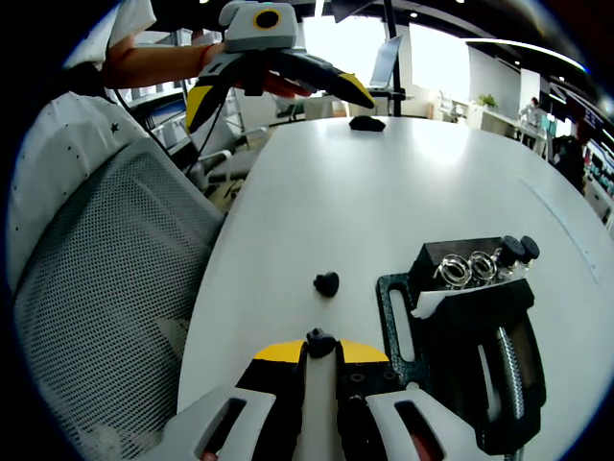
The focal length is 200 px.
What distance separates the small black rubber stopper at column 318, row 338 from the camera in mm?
116
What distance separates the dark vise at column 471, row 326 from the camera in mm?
82
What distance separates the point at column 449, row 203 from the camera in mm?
216
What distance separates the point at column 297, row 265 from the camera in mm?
177
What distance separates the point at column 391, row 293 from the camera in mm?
144
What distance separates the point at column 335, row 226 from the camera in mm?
207
